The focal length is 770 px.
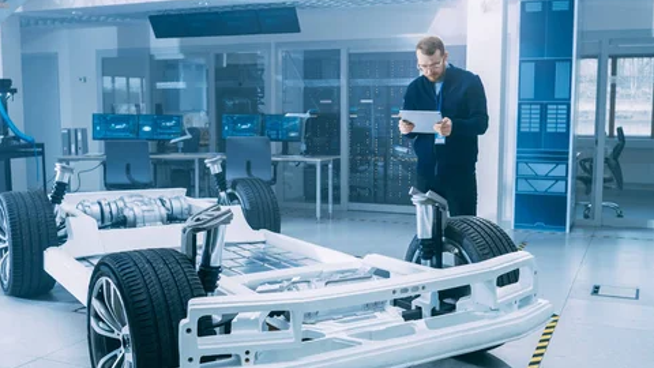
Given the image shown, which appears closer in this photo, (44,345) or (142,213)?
(44,345)

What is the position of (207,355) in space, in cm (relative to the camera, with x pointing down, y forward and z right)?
(60, 268, -42)

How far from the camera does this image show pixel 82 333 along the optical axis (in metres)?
4.46

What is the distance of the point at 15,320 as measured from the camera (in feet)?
15.5

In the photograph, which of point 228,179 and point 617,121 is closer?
point 228,179

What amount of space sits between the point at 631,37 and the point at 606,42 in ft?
0.84

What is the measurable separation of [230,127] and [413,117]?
6.04 metres

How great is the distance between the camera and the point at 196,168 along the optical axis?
9.80m

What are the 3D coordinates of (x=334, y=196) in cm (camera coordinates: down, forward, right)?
(18, 1050, 10)

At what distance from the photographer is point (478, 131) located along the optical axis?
4.21 m

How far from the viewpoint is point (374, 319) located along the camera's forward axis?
3.39 meters

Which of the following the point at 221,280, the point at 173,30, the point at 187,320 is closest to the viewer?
the point at 187,320

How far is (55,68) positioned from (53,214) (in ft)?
24.8

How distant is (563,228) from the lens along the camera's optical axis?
8.35 meters

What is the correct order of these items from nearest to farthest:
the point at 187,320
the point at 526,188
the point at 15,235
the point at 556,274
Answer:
the point at 187,320
the point at 15,235
the point at 556,274
the point at 526,188

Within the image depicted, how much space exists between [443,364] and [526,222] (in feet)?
16.1

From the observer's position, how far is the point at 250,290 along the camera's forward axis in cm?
338

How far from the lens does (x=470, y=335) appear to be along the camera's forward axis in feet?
10.2

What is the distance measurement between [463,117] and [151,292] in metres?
2.14

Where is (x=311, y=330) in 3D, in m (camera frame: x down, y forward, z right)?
(0.58, 3.06, -0.06)

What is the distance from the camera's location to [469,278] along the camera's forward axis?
3.18 metres

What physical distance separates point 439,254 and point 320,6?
6312mm

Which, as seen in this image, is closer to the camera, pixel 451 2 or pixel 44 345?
pixel 44 345
